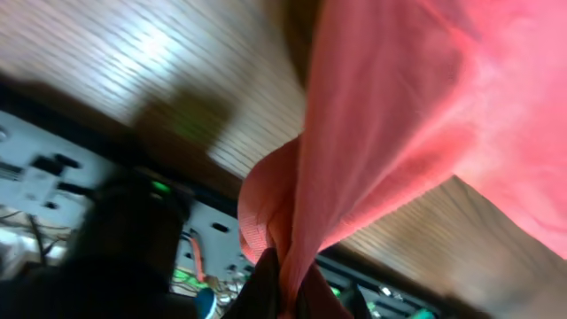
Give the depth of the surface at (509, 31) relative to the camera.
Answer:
Approximately 204 millimeters.
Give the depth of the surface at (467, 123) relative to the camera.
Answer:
Approximately 236 millimeters.
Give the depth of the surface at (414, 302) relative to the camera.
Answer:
Approximately 361 millimeters.
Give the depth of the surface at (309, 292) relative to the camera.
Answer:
Approximately 63 millimeters.
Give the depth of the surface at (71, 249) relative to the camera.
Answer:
Approximately 162 millimeters.
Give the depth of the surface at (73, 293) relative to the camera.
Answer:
Approximately 141 millimeters.
